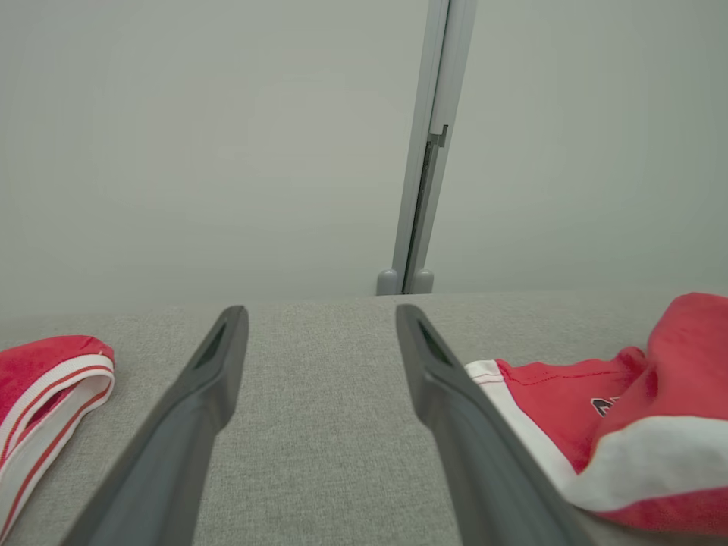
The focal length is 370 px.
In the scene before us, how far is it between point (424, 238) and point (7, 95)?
690 millimetres

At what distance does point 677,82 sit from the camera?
67.8 cm

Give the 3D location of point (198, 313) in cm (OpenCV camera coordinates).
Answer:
(-15.8, 3.9, 34.0)

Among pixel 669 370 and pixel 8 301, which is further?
pixel 8 301

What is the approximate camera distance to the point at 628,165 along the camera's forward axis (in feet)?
2.416

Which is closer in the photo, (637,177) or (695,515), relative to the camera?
(695,515)

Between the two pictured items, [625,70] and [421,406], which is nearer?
[421,406]

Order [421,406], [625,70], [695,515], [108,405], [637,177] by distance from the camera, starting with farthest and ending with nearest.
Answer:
[637,177], [625,70], [108,405], [695,515], [421,406]

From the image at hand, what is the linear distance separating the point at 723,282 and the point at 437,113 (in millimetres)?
870

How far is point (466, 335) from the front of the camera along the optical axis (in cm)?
33.3

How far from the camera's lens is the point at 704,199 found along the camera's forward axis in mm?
811

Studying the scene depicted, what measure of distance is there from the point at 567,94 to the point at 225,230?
621mm

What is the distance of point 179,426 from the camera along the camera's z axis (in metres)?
0.065

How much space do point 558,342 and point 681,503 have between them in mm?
179

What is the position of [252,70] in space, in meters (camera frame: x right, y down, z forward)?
(-0.160, -0.293, 0.533)

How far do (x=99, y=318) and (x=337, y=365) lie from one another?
22.8cm

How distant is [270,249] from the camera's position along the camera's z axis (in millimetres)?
664

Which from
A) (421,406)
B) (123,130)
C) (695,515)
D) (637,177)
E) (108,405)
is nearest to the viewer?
(421,406)

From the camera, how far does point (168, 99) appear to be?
1.712 ft

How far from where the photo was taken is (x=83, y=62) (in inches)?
18.75

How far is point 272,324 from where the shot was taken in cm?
32.9

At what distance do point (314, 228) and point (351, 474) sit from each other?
51.1cm

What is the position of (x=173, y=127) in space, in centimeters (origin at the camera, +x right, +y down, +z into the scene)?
(-28.5, -22.0, 53.9)
